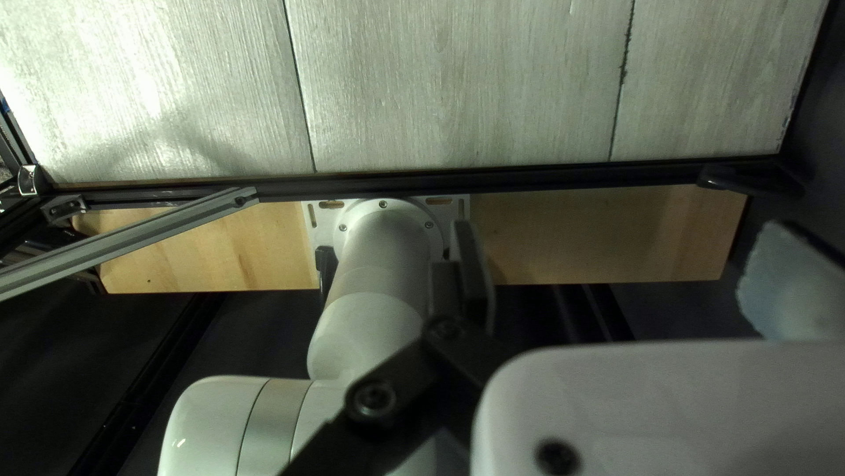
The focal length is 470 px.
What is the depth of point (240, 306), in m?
0.961
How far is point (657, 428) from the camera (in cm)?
6.8
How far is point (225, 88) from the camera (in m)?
0.465
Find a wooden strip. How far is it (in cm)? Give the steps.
Position in the image: (717, 50)
Opposite edges: (624, 80), (800, 80)
Size in the image = 800 − 624 = 176 px
Physical size ≈ 15.5 cm
Distance = focal length × physical size ÷ size in the image = 470 × 15.5 ÷ 176 = 41.4 cm
